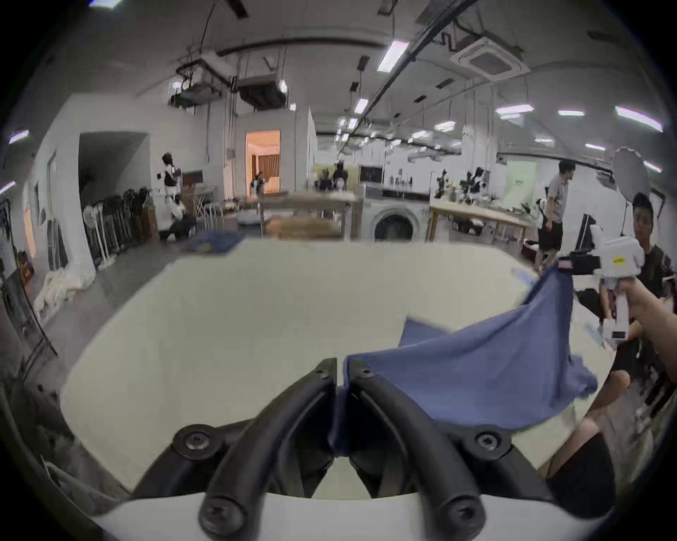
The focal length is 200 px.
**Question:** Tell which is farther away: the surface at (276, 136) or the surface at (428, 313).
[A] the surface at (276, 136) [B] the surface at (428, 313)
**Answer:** A

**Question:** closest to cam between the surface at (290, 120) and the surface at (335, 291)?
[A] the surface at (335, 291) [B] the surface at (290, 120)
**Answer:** A

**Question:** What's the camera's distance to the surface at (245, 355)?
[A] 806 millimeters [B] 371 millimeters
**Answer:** B

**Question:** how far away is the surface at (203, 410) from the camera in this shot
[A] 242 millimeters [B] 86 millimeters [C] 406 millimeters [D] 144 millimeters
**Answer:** A

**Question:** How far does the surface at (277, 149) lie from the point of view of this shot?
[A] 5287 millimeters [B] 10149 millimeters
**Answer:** A

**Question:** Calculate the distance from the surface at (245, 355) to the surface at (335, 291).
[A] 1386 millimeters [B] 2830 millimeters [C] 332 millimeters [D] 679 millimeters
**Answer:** C

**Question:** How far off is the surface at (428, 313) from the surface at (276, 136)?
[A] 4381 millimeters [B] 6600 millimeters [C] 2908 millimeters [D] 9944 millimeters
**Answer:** B

